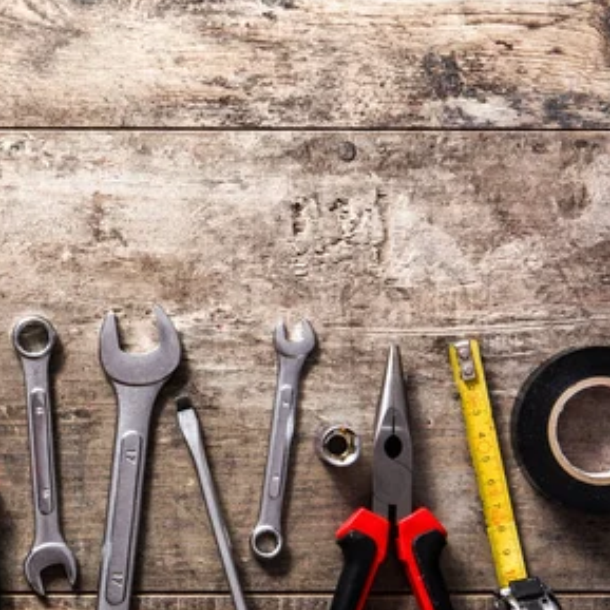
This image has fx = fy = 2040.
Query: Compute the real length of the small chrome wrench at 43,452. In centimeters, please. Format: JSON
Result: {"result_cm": 12.4}
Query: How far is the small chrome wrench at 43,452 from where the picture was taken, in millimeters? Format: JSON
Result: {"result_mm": 905}
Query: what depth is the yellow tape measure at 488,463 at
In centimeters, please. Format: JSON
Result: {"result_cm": 90.0}
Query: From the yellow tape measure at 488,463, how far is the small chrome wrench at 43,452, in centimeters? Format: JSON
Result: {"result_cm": 19.7}
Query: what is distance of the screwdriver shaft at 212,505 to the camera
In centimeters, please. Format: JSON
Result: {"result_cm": 90.0}
